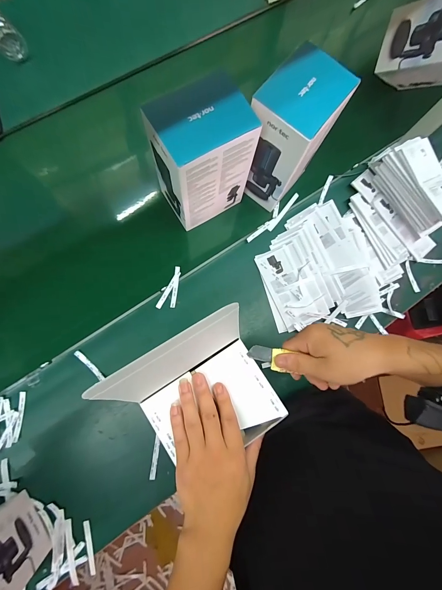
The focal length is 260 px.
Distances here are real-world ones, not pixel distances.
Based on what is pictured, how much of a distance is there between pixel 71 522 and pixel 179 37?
1.141 m

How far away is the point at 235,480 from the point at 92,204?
1.565 m

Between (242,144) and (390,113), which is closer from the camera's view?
(242,144)

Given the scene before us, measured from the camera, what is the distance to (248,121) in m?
0.397

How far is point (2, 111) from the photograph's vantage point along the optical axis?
2.316 feet

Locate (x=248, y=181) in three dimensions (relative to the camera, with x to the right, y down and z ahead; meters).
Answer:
(0.061, -0.249, 0.580)

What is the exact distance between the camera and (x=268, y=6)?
72.1cm

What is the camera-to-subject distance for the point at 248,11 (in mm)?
716

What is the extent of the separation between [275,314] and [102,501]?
0.505 m

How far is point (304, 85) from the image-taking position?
41.2 centimetres

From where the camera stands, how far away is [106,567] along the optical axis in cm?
111.7

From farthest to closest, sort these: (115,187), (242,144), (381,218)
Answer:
1. (115,187)
2. (381,218)
3. (242,144)

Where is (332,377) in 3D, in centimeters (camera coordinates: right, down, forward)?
(12.6, 9.3, 29.7)

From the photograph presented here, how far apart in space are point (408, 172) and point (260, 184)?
328 mm

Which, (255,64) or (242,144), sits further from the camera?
(255,64)

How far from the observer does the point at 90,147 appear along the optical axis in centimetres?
126.6

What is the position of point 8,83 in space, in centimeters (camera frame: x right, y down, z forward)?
(-55.3, -55.0, 68.6)

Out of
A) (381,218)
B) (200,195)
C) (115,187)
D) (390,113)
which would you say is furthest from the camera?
(115,187)

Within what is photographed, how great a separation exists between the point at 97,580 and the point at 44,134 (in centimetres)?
188.0

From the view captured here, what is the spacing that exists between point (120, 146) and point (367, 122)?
111.7 centimetres

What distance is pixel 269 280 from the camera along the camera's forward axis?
591mm

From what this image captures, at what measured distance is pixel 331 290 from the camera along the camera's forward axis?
1.868 ft

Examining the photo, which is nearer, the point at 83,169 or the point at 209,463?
the point at 209,463
